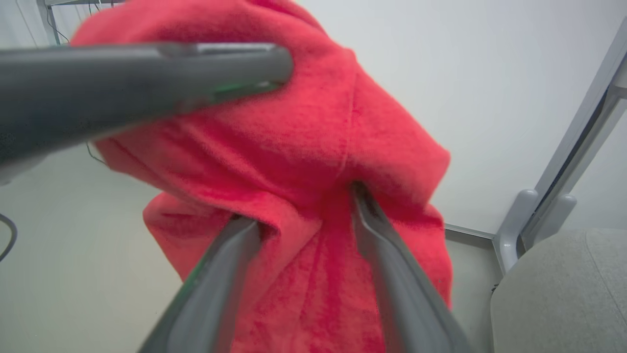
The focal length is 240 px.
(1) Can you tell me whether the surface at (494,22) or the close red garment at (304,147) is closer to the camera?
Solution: The close red garment at (304,147)
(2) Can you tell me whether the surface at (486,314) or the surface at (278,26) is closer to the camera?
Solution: The surface at (278,26)
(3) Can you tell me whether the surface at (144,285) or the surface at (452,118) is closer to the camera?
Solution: The surface at (452,118)
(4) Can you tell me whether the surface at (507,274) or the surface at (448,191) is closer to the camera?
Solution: The surface at (507,274)
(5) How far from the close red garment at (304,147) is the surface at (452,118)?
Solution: 56.7cm
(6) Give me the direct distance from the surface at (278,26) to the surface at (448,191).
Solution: 67.7cm
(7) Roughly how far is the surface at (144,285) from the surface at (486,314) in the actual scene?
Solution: 86.1cm
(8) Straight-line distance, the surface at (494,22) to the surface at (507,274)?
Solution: 47.1cm
